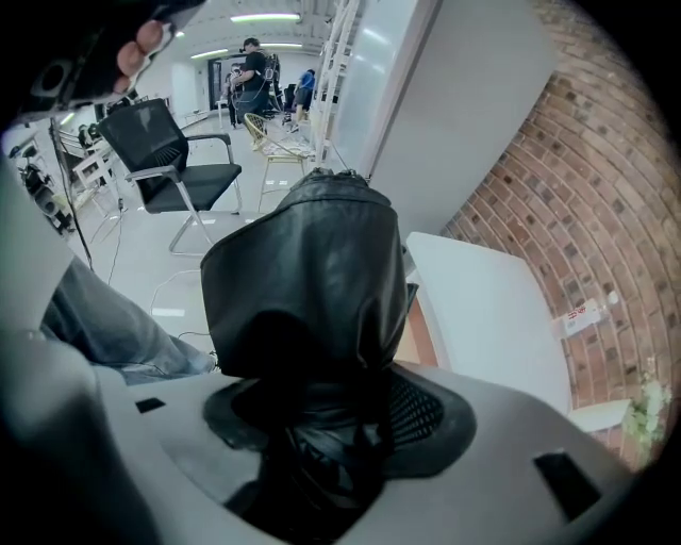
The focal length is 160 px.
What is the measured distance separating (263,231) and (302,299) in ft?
0.122

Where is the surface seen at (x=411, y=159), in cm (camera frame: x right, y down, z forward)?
(21.6, -35.1, 39.9)

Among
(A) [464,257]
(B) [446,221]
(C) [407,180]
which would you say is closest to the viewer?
(A) [464,257]

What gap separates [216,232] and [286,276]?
133.2cm

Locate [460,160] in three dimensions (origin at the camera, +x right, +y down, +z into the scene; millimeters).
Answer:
(410, -392, 400)

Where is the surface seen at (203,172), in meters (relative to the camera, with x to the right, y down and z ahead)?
(-0.810, -0.613, 0.692)

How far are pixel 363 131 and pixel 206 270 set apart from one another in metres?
0.509

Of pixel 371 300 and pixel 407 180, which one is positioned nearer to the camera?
pixel 371 300

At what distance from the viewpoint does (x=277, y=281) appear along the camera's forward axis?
7.0 cm

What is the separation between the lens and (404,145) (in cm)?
36.0

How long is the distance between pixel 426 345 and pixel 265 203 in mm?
1499

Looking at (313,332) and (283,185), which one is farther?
(283,185)

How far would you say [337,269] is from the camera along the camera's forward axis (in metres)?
0.073

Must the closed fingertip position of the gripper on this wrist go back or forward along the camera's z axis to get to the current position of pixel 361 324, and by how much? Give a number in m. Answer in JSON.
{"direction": "back", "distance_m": 0.032}

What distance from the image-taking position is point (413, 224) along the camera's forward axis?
65.5cm

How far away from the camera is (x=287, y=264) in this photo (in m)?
0.070

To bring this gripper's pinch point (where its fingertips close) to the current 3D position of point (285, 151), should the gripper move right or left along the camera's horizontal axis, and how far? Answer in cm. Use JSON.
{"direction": "left", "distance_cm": 35.4}

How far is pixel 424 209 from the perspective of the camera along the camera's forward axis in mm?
587

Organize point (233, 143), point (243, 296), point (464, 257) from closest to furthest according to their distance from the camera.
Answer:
point (243, 296), point (464, 257), point (233, 143)

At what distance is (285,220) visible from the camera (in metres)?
0.071

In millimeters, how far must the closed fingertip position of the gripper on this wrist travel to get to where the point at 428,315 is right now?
226

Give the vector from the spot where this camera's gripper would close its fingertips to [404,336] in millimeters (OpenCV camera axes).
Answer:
(173, 104, 272)

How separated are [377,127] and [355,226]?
0.431 meters

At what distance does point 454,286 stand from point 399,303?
0.179 meters

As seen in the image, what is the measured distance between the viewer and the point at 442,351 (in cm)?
21.8

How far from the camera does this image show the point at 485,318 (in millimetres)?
196

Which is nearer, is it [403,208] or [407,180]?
[407,180]
